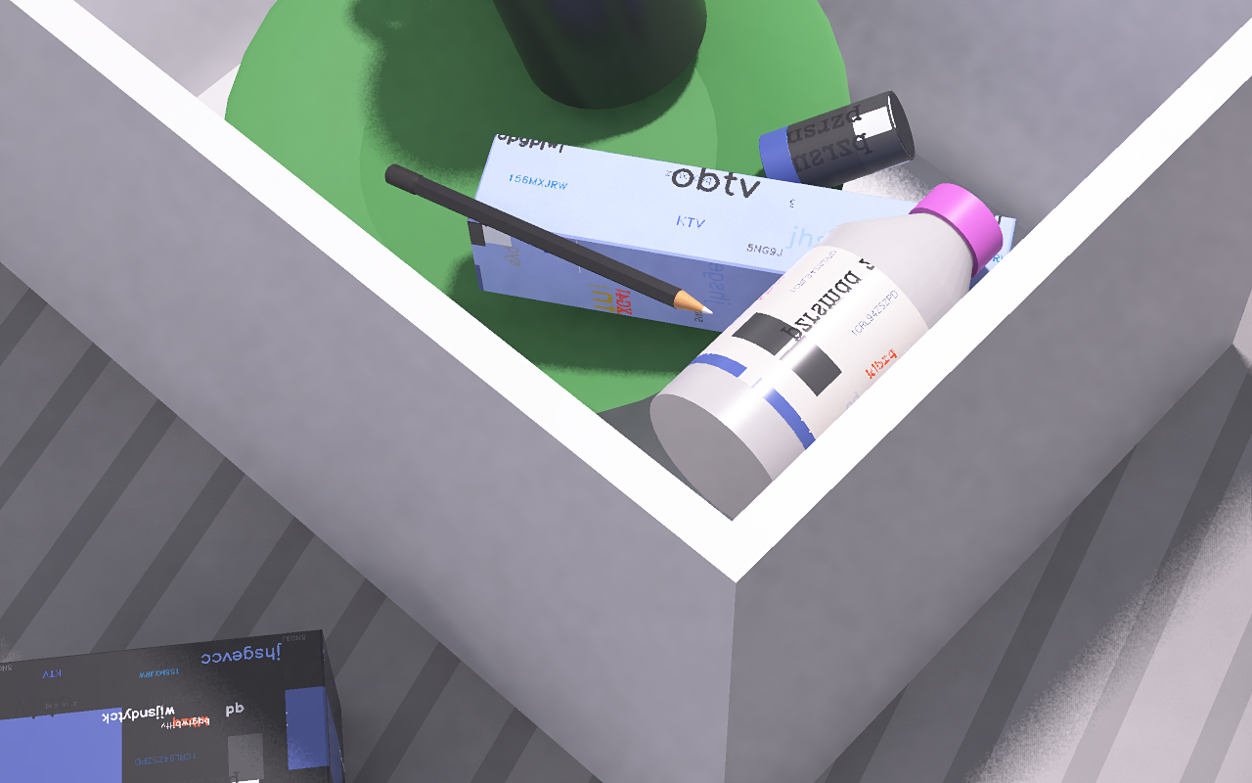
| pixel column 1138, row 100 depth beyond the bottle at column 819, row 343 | 5 inches |
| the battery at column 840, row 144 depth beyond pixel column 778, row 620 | 6 inches |
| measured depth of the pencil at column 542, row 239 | 33 inches |
